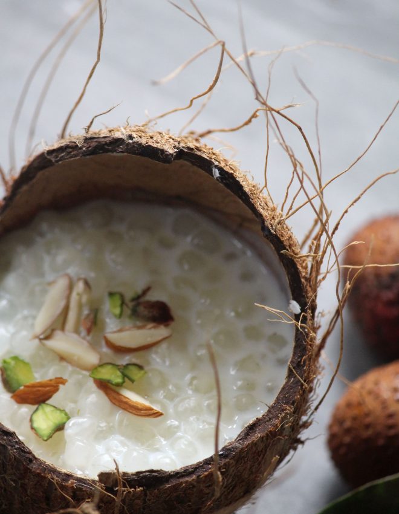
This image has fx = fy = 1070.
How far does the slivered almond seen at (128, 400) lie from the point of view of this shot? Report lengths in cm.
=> 31.5
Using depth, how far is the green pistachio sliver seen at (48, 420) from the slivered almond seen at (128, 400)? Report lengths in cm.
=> 2.4
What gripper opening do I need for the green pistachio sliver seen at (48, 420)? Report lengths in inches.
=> 0.4
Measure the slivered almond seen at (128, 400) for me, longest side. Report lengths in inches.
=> 0.9
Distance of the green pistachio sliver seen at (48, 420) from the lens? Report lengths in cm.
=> 30.8
